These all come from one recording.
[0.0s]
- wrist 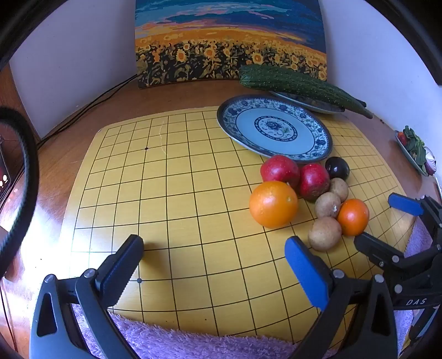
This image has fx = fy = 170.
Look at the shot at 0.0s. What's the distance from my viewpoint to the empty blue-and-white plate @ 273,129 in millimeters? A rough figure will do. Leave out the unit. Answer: 191
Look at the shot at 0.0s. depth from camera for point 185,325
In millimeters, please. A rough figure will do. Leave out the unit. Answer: 81
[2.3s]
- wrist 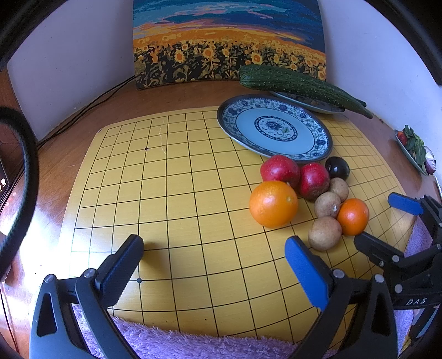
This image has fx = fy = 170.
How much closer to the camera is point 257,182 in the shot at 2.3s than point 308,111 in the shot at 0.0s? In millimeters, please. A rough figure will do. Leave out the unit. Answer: 59
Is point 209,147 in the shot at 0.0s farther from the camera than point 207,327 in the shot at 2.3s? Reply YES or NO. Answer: YES
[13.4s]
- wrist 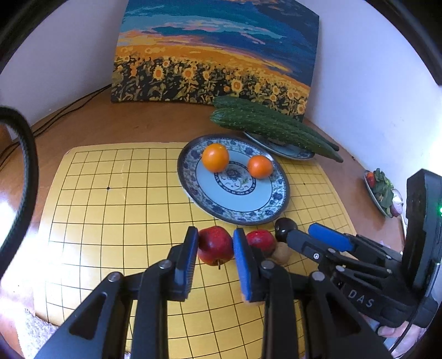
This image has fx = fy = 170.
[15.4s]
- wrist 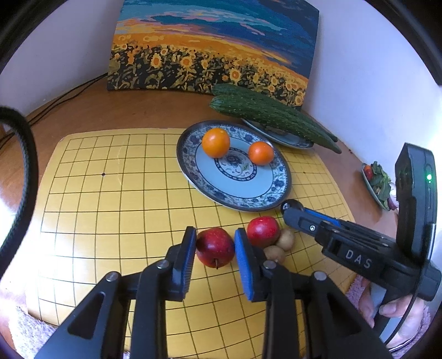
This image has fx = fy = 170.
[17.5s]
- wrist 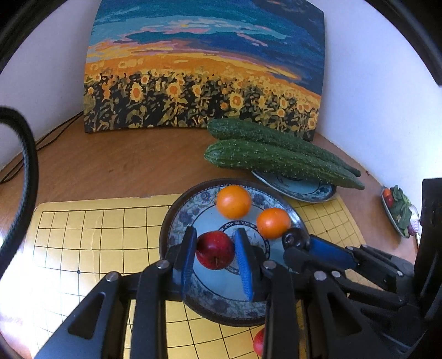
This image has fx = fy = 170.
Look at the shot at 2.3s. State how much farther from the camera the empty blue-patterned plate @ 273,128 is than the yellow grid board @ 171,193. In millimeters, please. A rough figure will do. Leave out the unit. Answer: 52
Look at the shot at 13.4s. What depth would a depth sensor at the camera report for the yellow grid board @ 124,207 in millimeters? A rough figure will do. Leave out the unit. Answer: 161
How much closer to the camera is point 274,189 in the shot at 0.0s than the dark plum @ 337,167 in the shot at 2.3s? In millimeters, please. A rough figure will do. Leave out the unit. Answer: 30
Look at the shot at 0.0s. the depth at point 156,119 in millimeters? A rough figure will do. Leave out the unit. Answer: 214
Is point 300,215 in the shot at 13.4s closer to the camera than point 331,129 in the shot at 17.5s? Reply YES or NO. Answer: YES
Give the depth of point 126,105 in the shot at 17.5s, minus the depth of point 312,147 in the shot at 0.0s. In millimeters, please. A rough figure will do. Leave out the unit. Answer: 57
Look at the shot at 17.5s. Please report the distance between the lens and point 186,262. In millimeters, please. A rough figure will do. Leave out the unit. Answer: 81
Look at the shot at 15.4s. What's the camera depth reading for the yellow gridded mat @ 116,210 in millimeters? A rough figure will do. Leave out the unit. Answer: 139
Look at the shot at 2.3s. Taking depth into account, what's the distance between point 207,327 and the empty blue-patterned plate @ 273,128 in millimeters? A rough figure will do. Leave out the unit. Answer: 212
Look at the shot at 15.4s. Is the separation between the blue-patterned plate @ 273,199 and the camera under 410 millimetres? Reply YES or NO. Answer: YES
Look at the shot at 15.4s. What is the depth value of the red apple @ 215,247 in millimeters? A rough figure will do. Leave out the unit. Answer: 117
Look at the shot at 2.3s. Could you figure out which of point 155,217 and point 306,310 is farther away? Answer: point 155,217
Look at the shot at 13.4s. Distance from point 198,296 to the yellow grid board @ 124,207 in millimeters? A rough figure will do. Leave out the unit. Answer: 115
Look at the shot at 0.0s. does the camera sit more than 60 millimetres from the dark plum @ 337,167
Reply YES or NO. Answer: YES
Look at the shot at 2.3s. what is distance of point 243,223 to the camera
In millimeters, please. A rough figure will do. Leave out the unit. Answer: 125
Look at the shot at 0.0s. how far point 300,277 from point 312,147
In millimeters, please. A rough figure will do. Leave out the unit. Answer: 155
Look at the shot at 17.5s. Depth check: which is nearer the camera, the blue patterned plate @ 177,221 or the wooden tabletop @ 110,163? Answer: blue patterned plate
